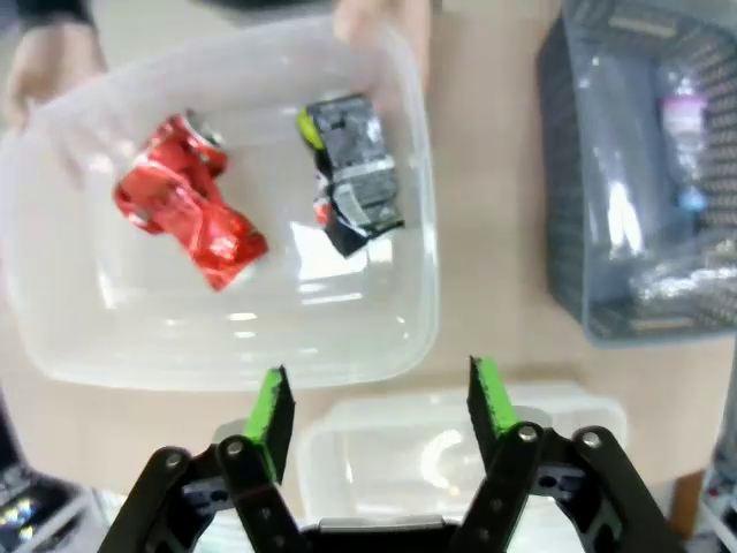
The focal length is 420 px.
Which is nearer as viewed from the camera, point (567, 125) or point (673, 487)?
point (567, 125)

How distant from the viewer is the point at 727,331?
288 mm

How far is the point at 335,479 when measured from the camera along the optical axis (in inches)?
18.51

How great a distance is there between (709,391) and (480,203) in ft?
1.351

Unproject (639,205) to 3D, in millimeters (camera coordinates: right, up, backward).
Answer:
(303, 88, -393)

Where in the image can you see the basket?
(428, 289)

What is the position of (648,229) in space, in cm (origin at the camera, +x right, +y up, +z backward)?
(31.7, 6.2, -39.6)

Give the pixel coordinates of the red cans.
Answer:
(185, 207)

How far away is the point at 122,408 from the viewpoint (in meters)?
0.497

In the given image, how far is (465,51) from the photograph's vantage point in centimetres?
38.7

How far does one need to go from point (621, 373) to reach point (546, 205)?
220mm

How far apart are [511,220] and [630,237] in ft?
0.473

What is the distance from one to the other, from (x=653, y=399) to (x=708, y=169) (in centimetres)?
28.6

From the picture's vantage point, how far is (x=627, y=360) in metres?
0.421

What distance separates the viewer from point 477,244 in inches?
16.54

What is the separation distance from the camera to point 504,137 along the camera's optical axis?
1.312 feet

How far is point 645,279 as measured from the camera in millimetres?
400

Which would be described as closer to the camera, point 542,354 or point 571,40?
point 571,40
